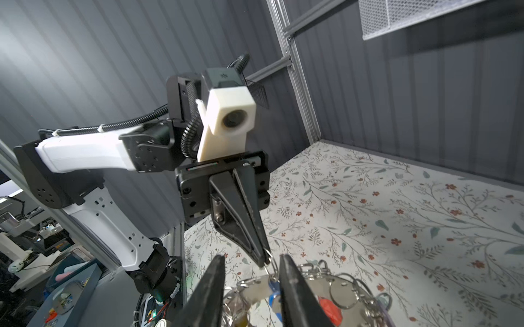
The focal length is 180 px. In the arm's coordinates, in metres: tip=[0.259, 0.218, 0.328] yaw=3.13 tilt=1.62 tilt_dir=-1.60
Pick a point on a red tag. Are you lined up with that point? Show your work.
Red tag: pixel (332, 310)
Spot straight below the gripper: below the image
Gap right in the image ≈ 0.031 m
Gap up in the image ≈ -0.007 m, after correcting for the viewing angle (in raw pixels, the point is above the landing spot)
Image right, in the arm's axes = (cos(yaw), sin(yaw)) = (cos(3.13), sin(3.13)) = (-1.000, 0.012)
Image up, in the arm's axes = (-sin(yaw), cos(yaw)) = (-0.012, -1.000)
Move = gap right * image right + gap up * image up = 0.031 * (-1.000, 0.012) + (-0.007) * (-0.012, -1.000) = (-0.031, 0.007) m
Goal = tip + move = (0.259, 0.218) + (-0.031, 0.007) = (0.228, 0.225) m
Distance to move = sqrt((-0.031)^2 + 0.007^2) = 0.032 m
Lined up (within 0.02 m)? 0.032 >= 0.02, so no
